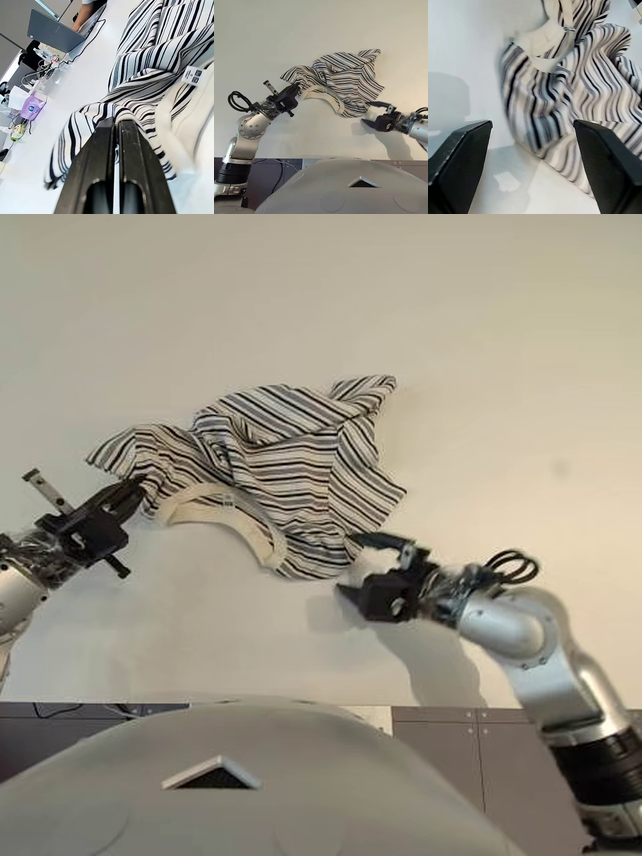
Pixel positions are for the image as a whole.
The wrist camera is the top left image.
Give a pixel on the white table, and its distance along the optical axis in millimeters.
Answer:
[90,85], 389 millimeters

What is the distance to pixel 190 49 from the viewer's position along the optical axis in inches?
4.80

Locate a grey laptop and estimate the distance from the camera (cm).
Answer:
(56,35), 80.1 cm

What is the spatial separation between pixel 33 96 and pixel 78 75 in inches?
11.68

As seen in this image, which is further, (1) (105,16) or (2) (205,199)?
(1) (105,16)

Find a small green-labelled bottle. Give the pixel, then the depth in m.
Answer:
(18, 131), 0.730 m

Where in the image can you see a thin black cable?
(95, 37)

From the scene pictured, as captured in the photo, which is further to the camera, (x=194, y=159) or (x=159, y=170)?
(x=194, y=159)

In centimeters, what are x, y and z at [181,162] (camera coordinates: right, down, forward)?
(5.8, 4.3, 9.7)

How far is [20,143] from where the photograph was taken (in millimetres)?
673

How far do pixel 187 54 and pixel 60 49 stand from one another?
39.34 inches

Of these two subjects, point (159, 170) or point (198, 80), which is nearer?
point (159, 170)

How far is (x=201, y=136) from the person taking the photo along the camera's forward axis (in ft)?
0.350

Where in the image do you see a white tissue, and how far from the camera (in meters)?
[19,95], 0.711 meters

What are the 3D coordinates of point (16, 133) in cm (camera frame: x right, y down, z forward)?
(-45.6, 13.8, 72.9)

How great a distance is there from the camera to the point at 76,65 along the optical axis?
0.614m

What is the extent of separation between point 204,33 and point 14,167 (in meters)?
0.679

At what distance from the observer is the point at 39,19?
0.685m

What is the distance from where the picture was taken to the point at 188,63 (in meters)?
0.127

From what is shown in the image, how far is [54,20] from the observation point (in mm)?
659

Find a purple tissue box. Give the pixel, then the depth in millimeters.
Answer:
(32,108), 691 millimeters

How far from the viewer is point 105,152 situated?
6.2 cm

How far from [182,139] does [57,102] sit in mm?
507
